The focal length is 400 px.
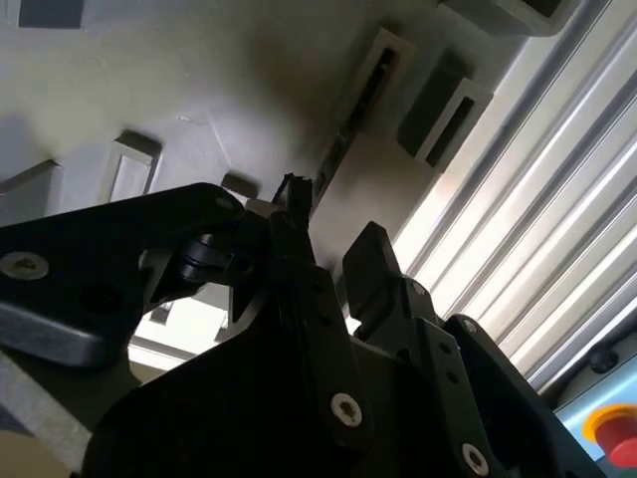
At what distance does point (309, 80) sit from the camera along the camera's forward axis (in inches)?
6.42

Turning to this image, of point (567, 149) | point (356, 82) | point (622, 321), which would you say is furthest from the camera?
point (622, 321)

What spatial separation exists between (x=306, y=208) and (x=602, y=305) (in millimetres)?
216

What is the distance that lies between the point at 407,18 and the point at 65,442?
168 millimetres

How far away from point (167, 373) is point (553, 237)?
0.714 feet

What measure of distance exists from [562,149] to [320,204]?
0.122 m

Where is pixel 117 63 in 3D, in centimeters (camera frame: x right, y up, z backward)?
(-8.0, 7.0, -15.6)

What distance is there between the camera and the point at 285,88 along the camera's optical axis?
164 mm

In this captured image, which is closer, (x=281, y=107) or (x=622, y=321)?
(x=281, y=107)

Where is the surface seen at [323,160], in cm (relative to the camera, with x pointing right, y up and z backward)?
(0.3, 3.5, -17.9)

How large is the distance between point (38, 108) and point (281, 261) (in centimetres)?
13.9

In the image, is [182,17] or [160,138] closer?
[182,17]

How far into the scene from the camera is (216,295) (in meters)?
0.209

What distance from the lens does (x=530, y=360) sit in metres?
0.260

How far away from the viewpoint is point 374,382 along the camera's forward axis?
79 millimetres

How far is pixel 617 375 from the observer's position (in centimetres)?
23.0

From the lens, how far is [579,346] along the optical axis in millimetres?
255

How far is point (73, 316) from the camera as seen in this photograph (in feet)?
0.202

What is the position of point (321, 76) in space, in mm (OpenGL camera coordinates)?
(2, 67, -163)

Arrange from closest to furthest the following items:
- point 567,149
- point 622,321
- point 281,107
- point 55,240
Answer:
point 55,240 → point 281,107 → point 567,149 → point 622,321

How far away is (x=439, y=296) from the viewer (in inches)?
9.10

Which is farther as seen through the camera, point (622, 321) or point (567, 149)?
point (622, 321)
